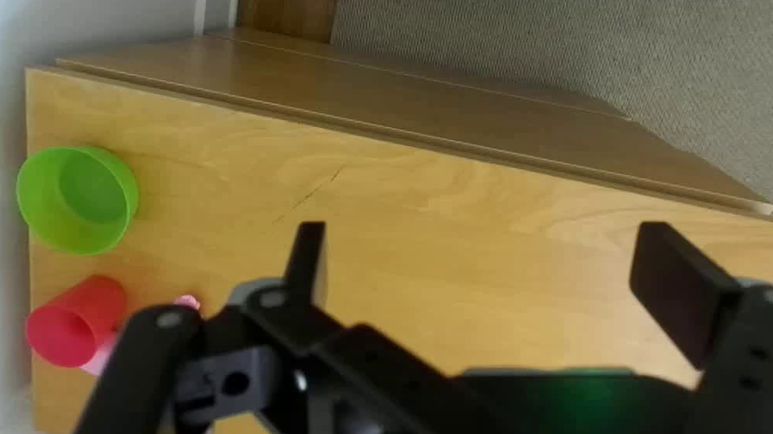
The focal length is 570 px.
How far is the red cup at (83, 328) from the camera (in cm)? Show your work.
Real size ≈ 7.5 cm
Edge pixels: (61, 293), (97, 351)
Size in pixels = √((97 − 61)² + (351 − 293)²) = 68 px
Depth = focal length × real size / size in pixels = 570 × 7.5 / 68 = 62.9 cm
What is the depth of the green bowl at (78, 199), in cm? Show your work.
Real size ≈ 12.6 cm
Edge pixels: (16, 200), (138, 200)
Size in pixels = 138 − 16 = 122 px
Depth = focal length × real size / size in pixels = 570 × 12.6 / 122 = 58.9 cm
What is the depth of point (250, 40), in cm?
110.8
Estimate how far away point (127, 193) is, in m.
0.598
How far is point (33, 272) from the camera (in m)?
0.683
